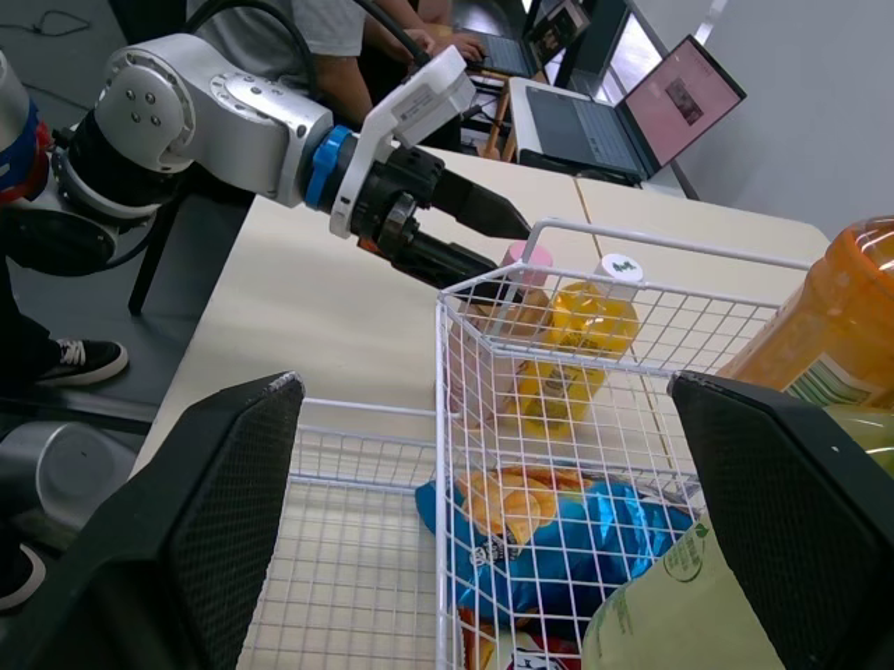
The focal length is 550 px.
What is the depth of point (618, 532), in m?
0.26
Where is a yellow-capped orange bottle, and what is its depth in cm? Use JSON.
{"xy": [824, 352], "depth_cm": 19.7}
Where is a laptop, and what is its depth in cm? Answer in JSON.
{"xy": [629, 140], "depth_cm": 115.5}
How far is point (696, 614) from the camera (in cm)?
12.9
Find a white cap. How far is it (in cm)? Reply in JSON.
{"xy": [616, 265], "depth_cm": 34.3}
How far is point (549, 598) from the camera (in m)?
0.25
